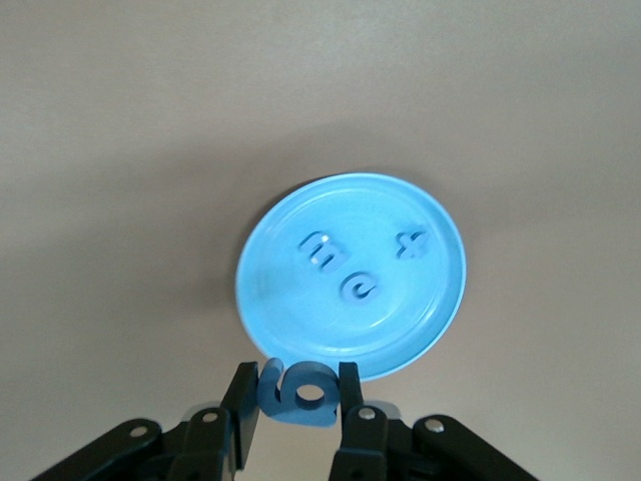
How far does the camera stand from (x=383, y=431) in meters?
0.109

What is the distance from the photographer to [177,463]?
0.293 ft

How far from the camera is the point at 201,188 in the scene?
31.1cm

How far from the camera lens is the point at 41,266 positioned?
317 mm

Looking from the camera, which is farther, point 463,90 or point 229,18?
point 463,90

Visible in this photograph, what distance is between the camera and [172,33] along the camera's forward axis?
0.892 ft

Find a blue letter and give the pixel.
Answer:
[300, 391]

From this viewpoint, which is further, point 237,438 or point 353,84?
point 353,84

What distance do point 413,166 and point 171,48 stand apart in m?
0.205

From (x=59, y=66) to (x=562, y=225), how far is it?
434 mm

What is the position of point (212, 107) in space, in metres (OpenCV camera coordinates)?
(-0.083, -0.101, 0.292)

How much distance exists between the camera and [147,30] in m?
0.269

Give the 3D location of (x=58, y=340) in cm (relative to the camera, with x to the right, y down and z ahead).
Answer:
(-23.5, 8.7, 34.1)

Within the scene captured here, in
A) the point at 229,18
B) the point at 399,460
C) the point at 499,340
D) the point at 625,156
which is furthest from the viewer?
the point at 499,340

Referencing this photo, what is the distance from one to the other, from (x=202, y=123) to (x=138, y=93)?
0.161ft

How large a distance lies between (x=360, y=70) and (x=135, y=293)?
0.859ft

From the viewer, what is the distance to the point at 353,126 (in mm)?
308

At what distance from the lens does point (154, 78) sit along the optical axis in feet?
0.919
